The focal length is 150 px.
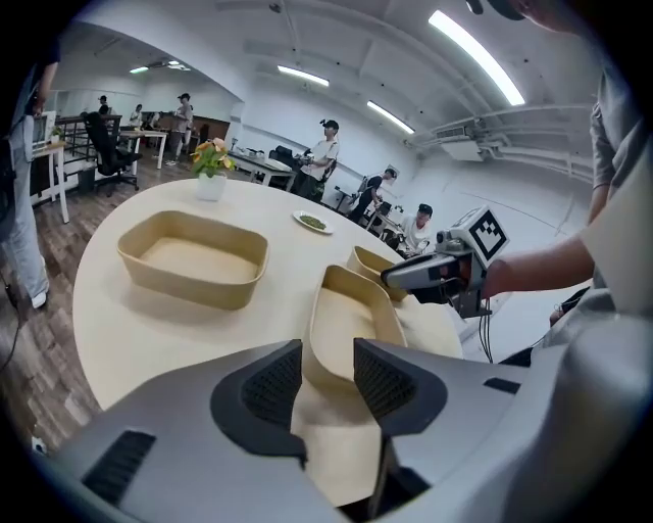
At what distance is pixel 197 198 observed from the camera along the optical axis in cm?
30.2

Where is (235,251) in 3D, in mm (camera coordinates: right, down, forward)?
(-134, -17, 209)

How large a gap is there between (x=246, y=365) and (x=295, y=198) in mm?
766

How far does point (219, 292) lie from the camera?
13.1 centimetres

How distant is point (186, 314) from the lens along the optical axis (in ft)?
0.384

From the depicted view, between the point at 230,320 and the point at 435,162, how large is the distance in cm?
531.1

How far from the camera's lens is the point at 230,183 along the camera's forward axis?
1.658 feet

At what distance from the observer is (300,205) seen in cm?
65.4

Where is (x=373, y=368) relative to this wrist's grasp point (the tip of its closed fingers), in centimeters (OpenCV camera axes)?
(2.2, 1.2, -2.8)

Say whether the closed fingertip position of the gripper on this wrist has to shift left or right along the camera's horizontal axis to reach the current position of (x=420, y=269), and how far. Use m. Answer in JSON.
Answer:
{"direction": "right", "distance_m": 0.118}

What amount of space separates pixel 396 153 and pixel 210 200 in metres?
5.246

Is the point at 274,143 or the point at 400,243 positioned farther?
the point at 274,143

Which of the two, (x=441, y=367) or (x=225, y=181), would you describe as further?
(x=225, y=181)

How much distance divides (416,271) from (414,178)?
5.331 metres

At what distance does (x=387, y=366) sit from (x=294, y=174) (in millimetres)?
2622

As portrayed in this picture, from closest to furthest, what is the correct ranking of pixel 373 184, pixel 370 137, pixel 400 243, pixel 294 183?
1. pixel 400 243
2. pixel 294 183
3. pixel 373 184
4. pixel 370 137

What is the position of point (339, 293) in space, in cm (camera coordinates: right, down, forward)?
(2.3, 5.1, 25.0)

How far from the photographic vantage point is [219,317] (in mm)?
135

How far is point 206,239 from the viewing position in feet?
0.621

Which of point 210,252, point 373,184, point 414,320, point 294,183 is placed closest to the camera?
point 210,252

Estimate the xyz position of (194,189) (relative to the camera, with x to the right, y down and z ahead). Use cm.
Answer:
(-37.4, -21.0, 33.5)

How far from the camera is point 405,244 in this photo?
1829 millimetres

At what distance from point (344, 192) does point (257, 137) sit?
10.512 ft

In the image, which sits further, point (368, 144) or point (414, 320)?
point (368, 144)

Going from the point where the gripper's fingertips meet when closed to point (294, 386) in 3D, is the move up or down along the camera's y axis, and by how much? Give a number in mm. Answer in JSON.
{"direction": "down", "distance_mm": 40}

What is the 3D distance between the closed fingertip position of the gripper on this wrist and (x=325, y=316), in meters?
0.092

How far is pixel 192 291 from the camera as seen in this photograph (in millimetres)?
122
